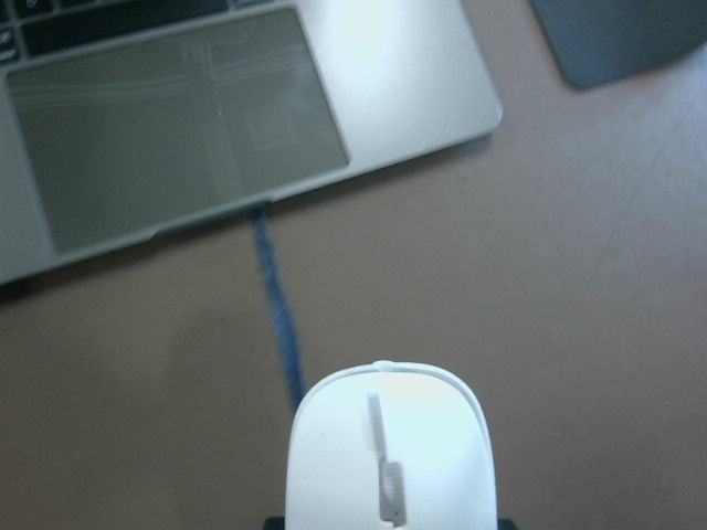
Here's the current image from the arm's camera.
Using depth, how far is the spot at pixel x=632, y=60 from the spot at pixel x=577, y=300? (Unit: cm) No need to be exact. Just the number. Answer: 14
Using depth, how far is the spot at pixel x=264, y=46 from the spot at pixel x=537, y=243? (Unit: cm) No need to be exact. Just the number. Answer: 17
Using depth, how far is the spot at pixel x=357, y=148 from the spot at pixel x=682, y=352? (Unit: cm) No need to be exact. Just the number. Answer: 20
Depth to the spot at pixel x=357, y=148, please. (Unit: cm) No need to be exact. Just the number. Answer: 25
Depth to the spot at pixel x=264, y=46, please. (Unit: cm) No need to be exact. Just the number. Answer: 25
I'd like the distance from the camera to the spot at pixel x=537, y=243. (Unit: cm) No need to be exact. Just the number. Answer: 27
